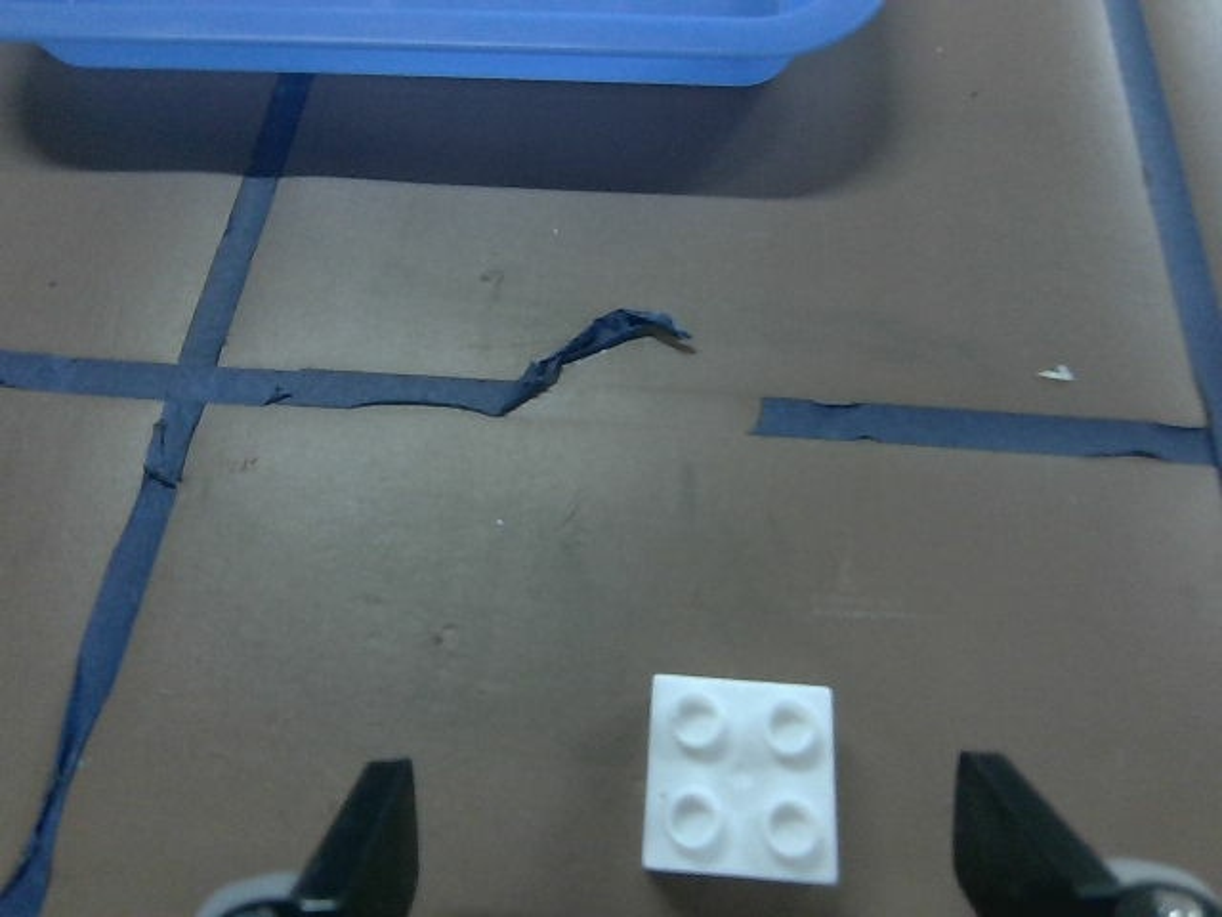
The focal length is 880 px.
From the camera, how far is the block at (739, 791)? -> Its depth is about 15.0 centimetres.
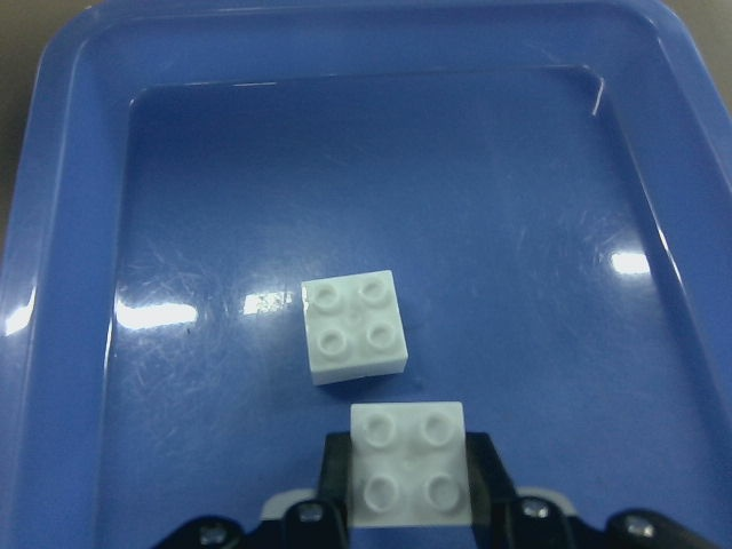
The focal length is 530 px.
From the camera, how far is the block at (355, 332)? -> Its depth is about 17.4 centimetres.
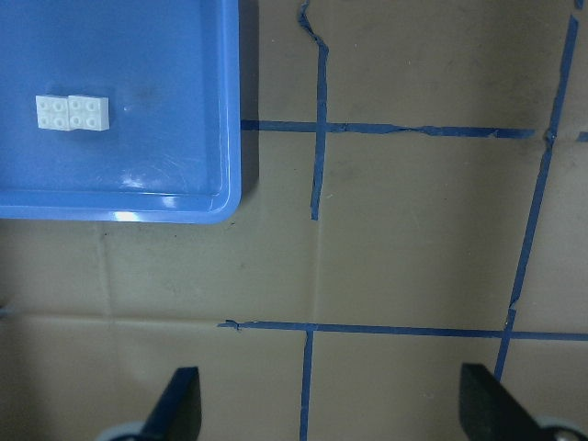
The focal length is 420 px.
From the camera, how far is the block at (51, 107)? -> Its depth is about 42.3 centimetres.
